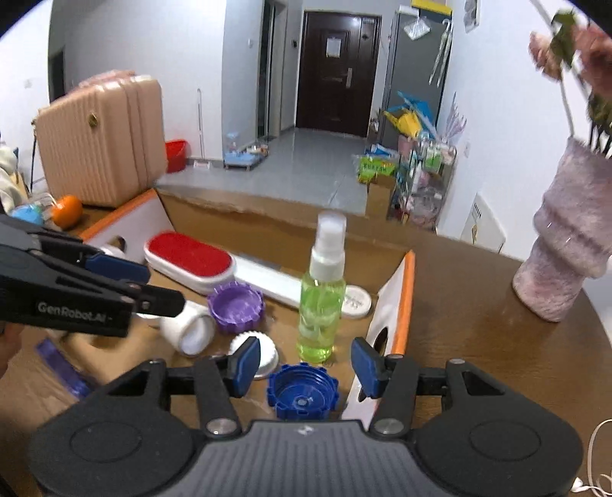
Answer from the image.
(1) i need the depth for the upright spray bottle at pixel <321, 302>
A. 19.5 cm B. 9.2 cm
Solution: A.
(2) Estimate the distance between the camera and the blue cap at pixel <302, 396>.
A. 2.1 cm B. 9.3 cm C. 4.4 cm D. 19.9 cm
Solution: D.
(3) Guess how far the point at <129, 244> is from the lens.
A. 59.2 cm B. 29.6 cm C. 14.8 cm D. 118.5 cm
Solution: B.
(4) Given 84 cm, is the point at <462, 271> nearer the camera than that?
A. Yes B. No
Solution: A.
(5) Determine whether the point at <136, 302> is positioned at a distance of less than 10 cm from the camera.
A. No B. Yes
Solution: A.
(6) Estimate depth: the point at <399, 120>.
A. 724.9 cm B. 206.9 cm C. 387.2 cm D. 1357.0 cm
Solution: B.
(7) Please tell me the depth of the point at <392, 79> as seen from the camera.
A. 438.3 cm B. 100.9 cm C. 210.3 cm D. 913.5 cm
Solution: C.
